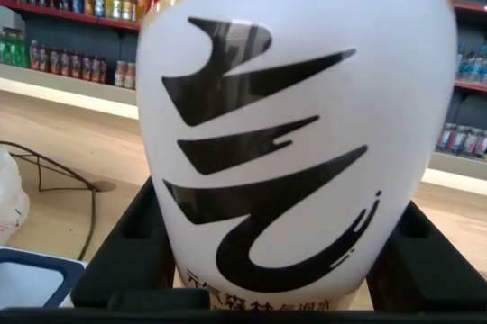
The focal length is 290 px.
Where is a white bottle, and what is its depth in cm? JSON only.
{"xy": [291, 109], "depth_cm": 5.2}
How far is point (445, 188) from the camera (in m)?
0.42
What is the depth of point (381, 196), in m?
0.06
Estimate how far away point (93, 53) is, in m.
1.97
